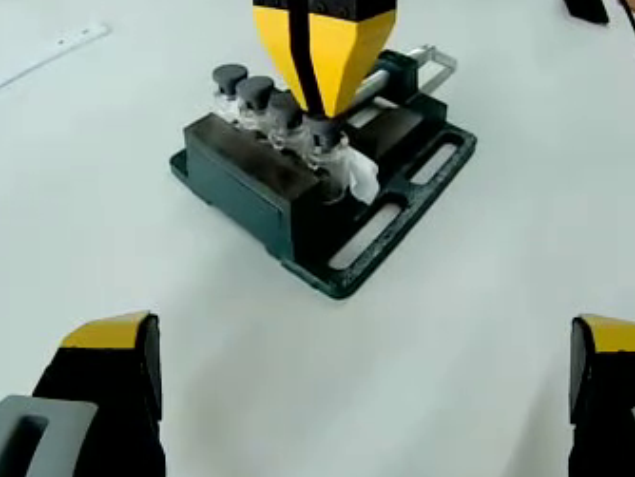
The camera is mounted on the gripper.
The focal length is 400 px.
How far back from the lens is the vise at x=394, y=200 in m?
0.220 m
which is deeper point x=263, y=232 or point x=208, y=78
Point x=208, y=78
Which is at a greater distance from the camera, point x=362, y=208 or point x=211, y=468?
Point x=362, y=208
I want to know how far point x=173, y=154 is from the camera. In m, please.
0.238 m
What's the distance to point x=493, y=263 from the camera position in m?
0.193 m
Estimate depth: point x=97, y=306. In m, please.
0.176 m
